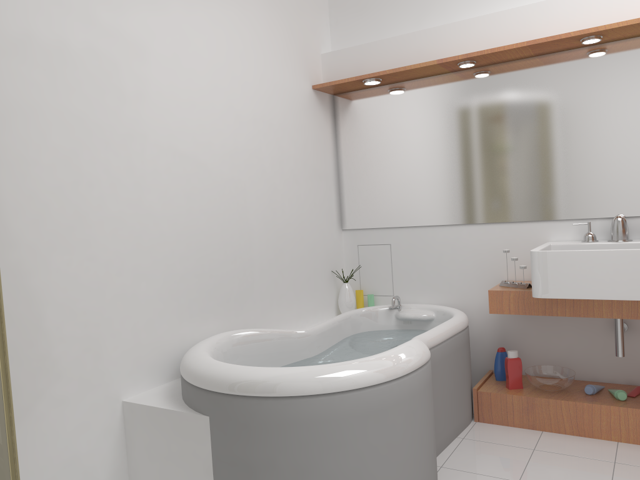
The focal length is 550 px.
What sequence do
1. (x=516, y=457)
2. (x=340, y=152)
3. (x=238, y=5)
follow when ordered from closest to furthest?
(x=516, y=457)
(x=238, y=5)
(x=340, y=152)

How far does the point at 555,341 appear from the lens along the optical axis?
3049mm

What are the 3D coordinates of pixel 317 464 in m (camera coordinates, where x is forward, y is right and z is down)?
(1.80, -0.01, 0.73)

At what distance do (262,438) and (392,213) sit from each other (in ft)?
6.47

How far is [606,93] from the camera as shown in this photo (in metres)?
2.82

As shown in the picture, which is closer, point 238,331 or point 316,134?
point 238,331

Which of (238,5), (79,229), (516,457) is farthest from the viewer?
(238,5)

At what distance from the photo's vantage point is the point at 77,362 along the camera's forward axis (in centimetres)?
199

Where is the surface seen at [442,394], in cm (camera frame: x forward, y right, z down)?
(263, 58, 73)

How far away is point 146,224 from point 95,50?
0.69 metres

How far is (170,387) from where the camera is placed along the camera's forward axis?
2286mm

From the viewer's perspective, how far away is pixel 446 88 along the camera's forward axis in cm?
325

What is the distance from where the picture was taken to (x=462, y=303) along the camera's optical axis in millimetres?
3308

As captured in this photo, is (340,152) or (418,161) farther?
(340,152)

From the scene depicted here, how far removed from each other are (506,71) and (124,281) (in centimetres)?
229

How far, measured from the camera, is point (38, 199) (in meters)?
1.88

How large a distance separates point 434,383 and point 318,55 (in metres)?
2.12

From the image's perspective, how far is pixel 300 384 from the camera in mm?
1790

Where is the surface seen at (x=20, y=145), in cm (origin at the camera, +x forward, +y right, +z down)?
(184, -99, -31)

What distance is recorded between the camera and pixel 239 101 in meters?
2.81

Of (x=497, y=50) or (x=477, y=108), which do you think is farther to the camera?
(x=477, y=108)

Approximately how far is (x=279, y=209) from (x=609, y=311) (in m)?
1.72

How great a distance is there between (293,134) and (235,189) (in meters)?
0.64
